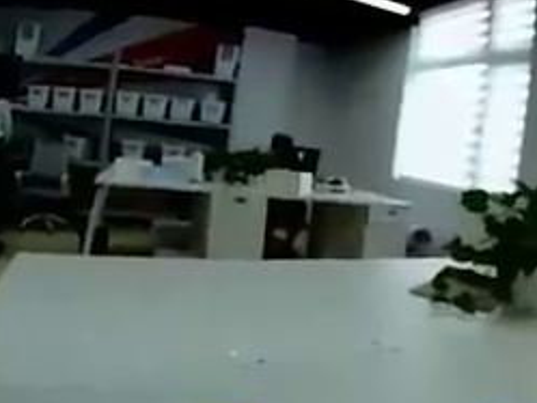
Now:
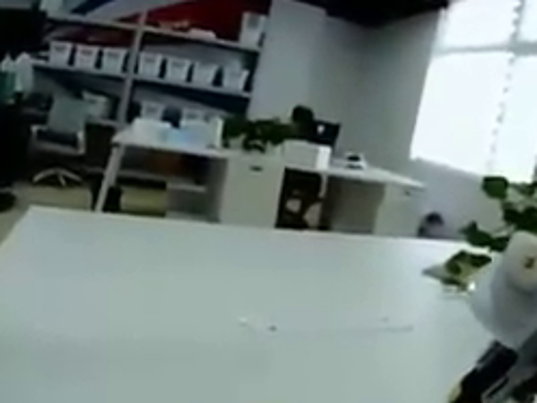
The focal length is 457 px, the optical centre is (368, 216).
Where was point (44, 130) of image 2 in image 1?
[27, 175]
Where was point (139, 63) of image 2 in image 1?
[116, 102]
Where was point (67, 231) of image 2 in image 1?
[56, 275]
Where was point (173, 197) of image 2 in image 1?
[160, 234]
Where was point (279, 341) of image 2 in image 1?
[268, 372]
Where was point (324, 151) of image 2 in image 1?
[306, 178]
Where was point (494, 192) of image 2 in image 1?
[475, 206]
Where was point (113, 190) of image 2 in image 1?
[99, 231]
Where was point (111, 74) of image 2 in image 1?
[89, 114]
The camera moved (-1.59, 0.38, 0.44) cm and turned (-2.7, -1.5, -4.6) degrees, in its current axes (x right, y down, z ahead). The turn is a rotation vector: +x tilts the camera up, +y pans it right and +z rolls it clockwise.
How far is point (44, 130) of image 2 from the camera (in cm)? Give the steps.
In image 1: (27, 175)
Lens distortion: too large to triangulate
Depth by eye ≈ 389.9 cm
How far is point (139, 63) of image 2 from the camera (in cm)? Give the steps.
In image 1: (116, 102)
Lens distortion: too large to triangulate
Depth by eye ≈ 465.3 cm
